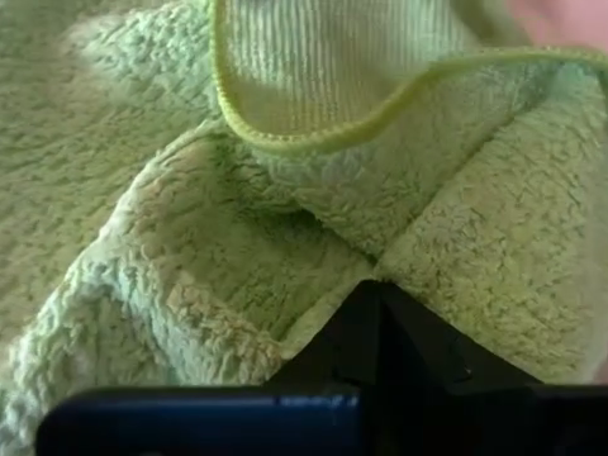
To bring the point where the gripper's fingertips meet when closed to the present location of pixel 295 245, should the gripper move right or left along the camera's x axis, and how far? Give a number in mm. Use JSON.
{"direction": "left", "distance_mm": 23}

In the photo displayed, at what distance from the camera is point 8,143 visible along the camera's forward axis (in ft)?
0.387

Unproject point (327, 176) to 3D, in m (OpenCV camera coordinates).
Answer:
(0.006, -0.012, 0.099)

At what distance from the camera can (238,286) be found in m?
0.101

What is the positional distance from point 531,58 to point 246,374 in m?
0.113

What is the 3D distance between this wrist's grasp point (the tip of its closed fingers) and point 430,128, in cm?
5.0

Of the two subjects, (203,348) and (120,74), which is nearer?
(203,348)

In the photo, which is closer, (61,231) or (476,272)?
(476,272)

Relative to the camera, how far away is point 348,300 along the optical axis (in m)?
0.092

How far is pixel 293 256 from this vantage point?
10.6 cm

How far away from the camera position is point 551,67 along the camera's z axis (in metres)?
0.113

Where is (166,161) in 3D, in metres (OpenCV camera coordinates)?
(-0.033, -0.016, 0.103)

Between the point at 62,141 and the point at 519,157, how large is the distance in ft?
0.420

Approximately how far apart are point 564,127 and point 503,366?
8.4cm

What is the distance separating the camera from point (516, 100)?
114 millimetres

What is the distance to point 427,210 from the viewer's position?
3.95 inches

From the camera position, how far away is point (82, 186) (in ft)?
0.388

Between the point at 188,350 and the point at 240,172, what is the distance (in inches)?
1.71

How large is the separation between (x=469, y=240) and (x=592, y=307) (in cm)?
4.1

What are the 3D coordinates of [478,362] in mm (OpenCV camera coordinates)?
(27, 21, 61)

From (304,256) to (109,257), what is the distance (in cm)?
4.5

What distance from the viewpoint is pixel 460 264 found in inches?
3.75

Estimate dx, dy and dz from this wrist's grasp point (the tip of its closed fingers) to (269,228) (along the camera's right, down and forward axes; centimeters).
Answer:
(-3.0, -2.0, 0.1)
